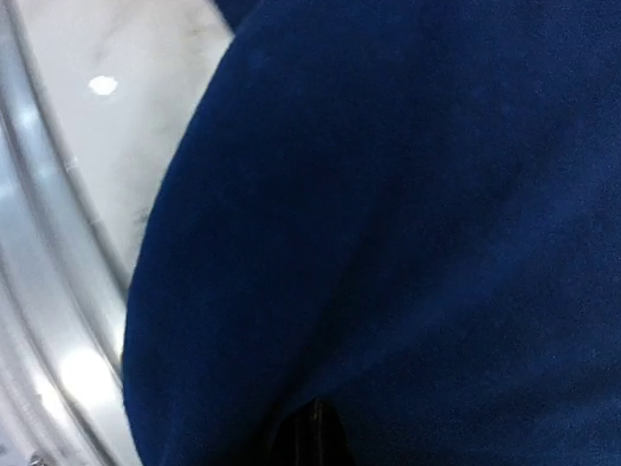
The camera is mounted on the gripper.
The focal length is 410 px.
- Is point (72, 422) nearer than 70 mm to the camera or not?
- No.
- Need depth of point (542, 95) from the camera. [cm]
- 8.2 cm.
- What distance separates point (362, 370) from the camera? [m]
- 0.090 m.
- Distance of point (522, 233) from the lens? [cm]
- 8.4 cm.
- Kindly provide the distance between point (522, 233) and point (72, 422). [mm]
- 144 mm.
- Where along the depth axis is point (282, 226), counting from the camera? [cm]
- 8.8 cm.
